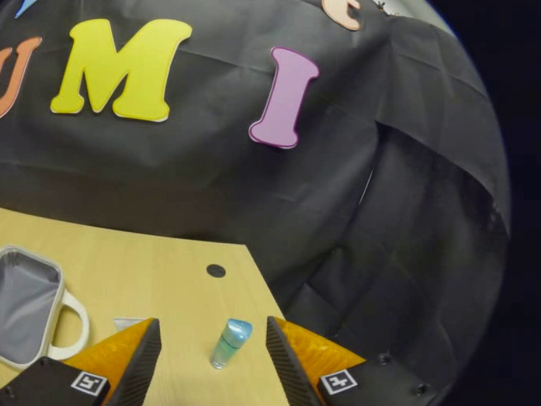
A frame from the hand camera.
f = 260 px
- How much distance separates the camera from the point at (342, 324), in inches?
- ~37.6 inches
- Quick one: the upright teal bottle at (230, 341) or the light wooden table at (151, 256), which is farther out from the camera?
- The light wooden table
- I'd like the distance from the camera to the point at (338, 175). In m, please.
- ~0.871 metres
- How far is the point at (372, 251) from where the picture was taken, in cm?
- ~91.8 centimetres
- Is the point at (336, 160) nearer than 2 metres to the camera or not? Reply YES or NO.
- YES
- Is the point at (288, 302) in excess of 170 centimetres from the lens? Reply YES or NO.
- NO
